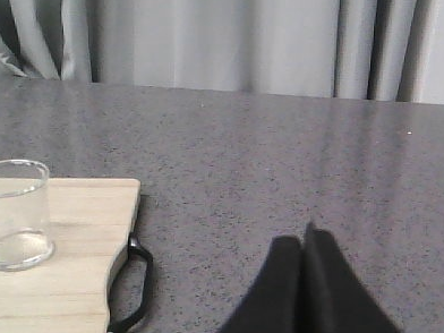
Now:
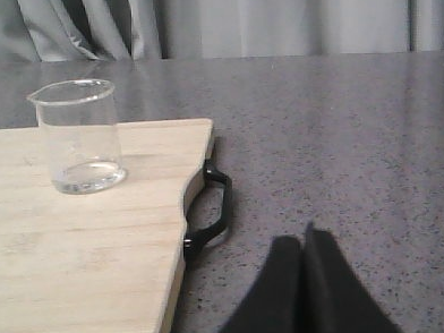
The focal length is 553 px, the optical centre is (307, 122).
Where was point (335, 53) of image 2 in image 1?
[263, 93]
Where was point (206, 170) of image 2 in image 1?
[130, 244]
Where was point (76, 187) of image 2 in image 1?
[5, 264]
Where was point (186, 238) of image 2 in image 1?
[108, 331]
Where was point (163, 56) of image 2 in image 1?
[93, 78]
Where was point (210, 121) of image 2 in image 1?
[137, 183]
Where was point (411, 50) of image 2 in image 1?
[334, 95]
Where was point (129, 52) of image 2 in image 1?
[58, 72]
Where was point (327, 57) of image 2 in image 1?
[256, 97]
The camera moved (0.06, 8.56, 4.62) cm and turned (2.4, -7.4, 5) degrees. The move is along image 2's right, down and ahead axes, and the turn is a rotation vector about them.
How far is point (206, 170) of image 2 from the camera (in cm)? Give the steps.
Match in image 1: (130, 244)
Lens distortion: small
Corrected for the turn = (130, 244) rotated by (-2.4, 7.4, -5) degrees = (216, 276)
Disparity in y = 276 - 170 = 106 px
Pixels from centre = 276 - 122 = 154 px
Depth = (focal length * move down - pixels from centre * move ahead) / disparity = (553 * 8.56 - 154 * 4.62) / 106 = (4733.68 - 711.48) / 106 = 4022.2 / 106 = 37.9 cm
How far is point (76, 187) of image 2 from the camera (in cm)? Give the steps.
Match in image 1: (5, 264)
Lens distortion: small
Corrected for the turn = (5, 264) rotated by (-2.4, 7.4, -5) degrees = (103, 302)
Disparity in y = 302 - 187 = 115 px
Pixels from centre = 302 - 122 = 180 px
Depth = (focal length * move down - pixels from centre * move ahead) / disparity = (553 * 8.56 - 180 * 4.62) / 115 = (4733.68 - 831.6) / 115 = 3902.08 / 115 = 33.9 cm
